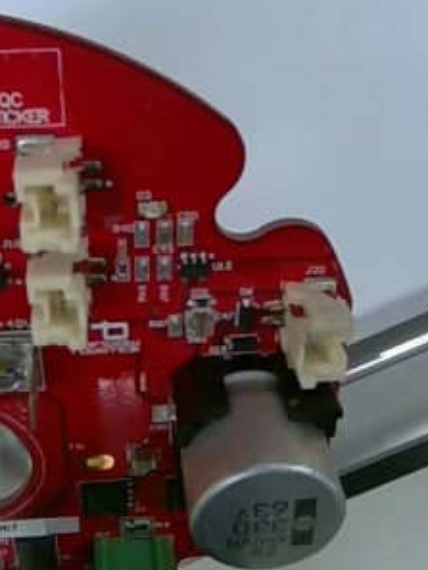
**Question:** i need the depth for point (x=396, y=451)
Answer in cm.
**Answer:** 20

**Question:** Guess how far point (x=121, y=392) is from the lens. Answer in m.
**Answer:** 0.10

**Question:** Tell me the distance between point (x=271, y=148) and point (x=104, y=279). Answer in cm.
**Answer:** 10

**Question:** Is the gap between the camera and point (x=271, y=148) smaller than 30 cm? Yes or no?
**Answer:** yes

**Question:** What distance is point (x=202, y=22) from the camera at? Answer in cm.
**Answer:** 16

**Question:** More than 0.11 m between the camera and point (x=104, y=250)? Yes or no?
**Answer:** no

